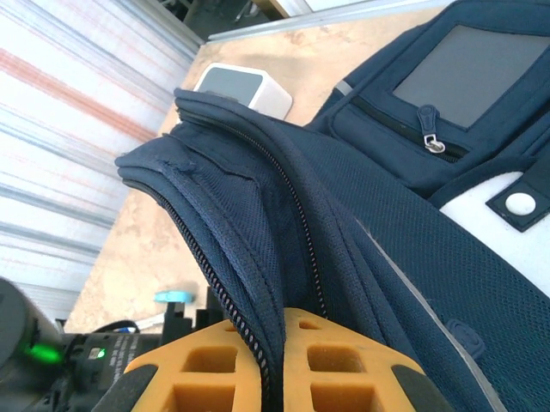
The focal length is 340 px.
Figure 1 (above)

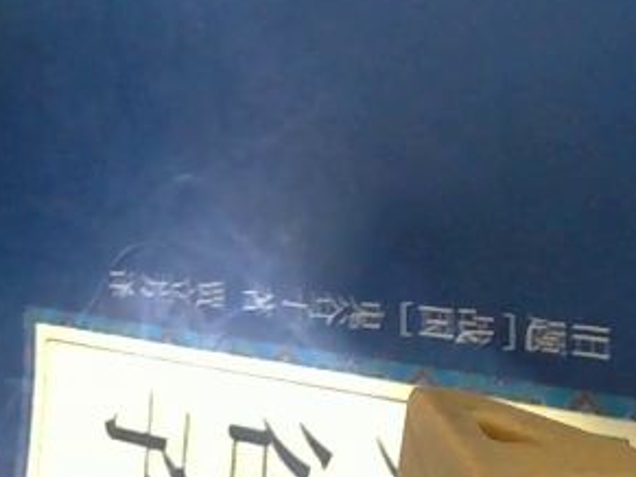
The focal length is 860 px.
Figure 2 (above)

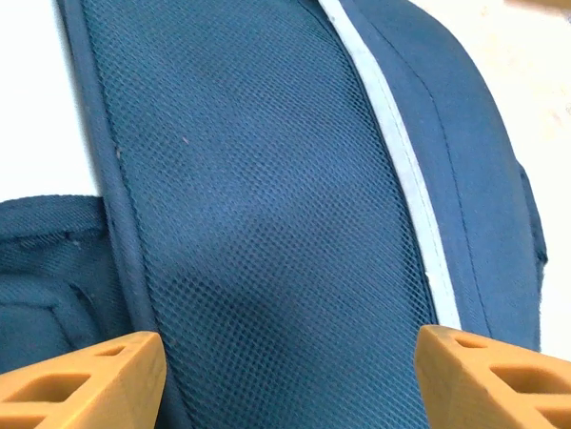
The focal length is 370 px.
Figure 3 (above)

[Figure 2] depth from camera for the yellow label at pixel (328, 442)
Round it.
approx. 13 cm
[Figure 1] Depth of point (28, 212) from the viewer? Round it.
approx. 68 cm
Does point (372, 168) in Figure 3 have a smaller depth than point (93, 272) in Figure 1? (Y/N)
Y
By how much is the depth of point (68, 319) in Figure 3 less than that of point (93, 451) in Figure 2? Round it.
4 cm
